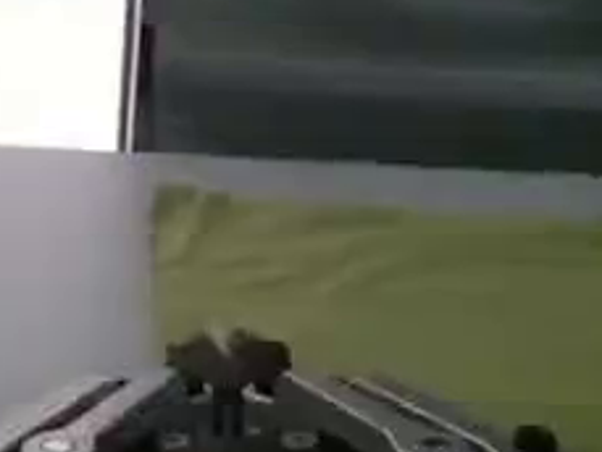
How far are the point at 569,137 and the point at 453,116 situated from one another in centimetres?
21.4

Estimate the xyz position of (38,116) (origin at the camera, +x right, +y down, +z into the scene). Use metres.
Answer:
(-0.511, -0.210, 1.624)

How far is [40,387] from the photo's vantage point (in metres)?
0.297

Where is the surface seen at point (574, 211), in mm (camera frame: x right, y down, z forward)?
(153, -10, 525)

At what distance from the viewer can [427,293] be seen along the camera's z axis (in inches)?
15.87

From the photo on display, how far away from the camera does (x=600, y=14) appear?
1524mm

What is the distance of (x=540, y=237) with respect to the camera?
1.582 ft

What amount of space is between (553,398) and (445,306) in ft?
0.224

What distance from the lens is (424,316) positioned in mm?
385

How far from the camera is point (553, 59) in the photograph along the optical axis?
1244 mm

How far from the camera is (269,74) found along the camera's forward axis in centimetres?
106.2

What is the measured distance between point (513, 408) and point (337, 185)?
0.706ft

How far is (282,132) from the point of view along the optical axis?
4.839 feet

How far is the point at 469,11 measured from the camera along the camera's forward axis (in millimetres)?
1477

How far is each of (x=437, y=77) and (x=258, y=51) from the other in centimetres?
22.4

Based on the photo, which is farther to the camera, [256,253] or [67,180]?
[67,180]

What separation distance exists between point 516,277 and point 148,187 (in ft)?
0.639

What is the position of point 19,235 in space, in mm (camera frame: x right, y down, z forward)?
(-135, 5, 403)

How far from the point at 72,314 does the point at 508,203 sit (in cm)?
28.0
